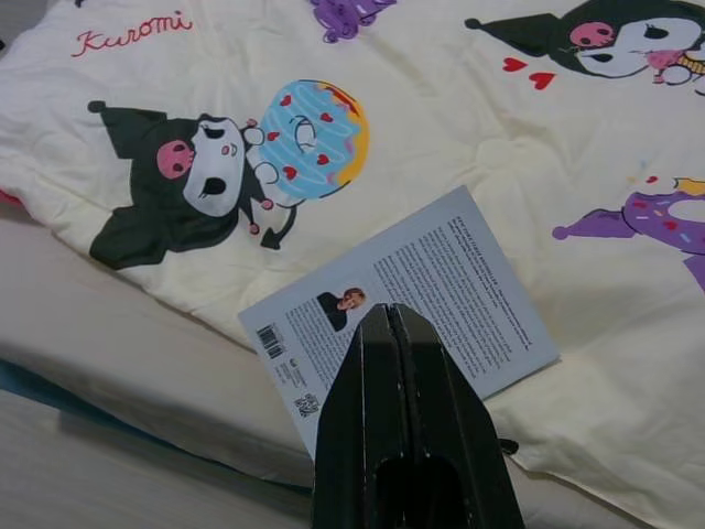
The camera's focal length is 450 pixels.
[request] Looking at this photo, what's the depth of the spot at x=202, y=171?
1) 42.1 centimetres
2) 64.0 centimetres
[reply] 1)
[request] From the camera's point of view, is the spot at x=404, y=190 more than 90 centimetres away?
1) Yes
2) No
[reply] 2)
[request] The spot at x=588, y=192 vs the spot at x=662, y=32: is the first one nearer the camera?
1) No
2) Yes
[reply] 2)
